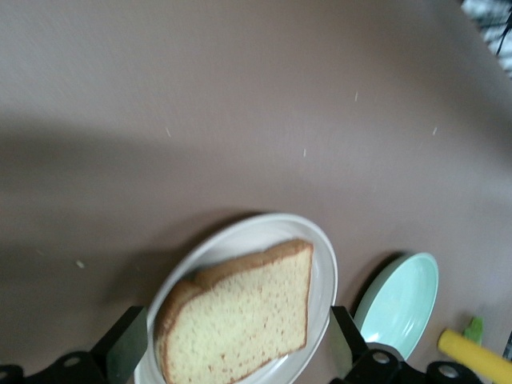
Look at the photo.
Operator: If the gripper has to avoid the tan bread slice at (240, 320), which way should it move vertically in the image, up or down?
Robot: up
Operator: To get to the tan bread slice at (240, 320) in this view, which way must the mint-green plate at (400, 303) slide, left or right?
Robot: left
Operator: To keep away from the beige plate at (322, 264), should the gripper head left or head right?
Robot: left
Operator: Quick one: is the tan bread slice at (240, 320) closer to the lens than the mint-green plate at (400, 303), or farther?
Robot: closer
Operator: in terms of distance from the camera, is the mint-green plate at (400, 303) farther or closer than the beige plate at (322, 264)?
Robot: farther
